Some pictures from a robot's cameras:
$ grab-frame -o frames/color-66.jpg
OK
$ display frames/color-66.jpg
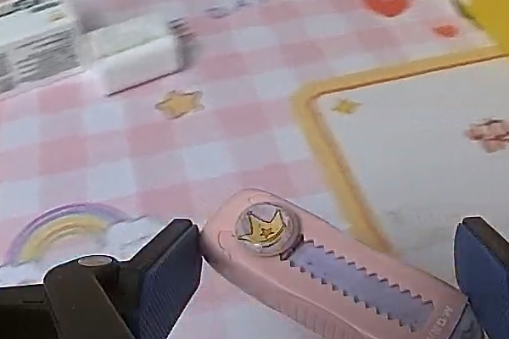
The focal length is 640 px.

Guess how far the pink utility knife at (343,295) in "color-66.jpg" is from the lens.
13.4 cm
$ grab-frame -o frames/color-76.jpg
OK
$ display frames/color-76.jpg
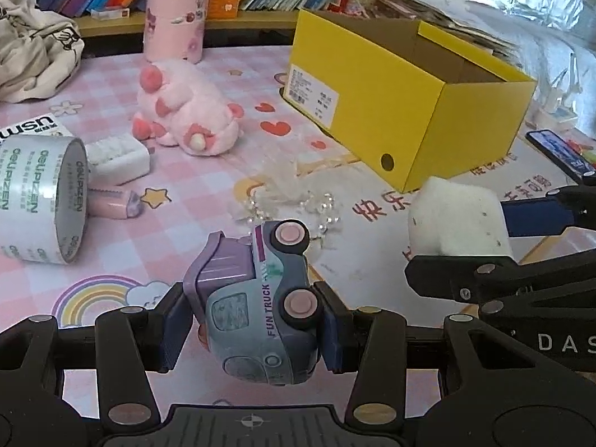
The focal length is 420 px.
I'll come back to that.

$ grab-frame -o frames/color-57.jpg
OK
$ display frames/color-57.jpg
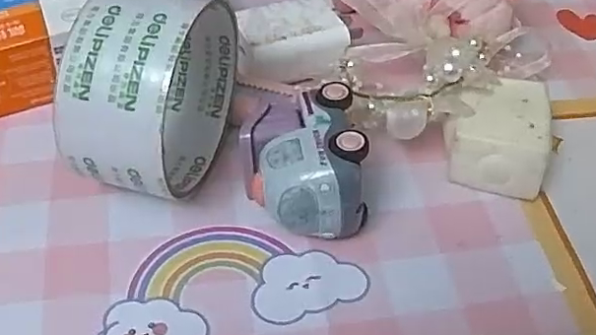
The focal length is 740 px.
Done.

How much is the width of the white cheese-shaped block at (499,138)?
4.7 cm
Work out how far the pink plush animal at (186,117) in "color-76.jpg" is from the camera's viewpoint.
35.9 cm
